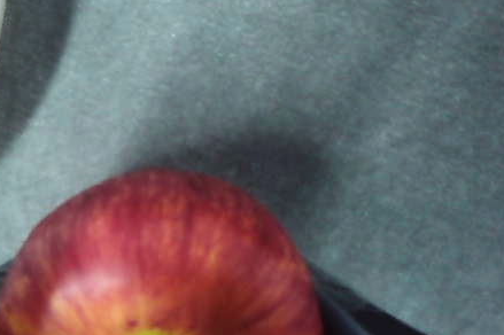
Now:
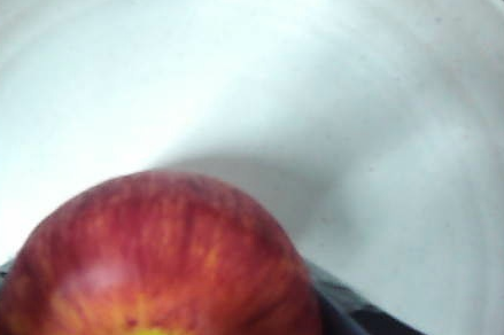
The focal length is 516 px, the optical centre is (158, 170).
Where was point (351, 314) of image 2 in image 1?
on the gripper
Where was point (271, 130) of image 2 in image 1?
out of view
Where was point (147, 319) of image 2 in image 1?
moved
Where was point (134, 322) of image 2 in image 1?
moved
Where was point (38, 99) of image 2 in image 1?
out of view
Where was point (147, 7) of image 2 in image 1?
out of view
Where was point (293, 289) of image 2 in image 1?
on the gripper
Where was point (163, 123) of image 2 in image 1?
out of view
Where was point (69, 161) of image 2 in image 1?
out of view
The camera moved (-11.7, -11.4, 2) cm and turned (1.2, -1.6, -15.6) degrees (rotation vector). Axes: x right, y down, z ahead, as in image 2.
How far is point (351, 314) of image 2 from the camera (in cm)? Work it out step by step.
Match in image 1: it moves with the camera, so can't triangulate
Depth ~ 9.9 cm
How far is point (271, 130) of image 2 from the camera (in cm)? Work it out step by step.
Match in image 1: out of view, so can't triangulate
Depth ~ 14.3 cm
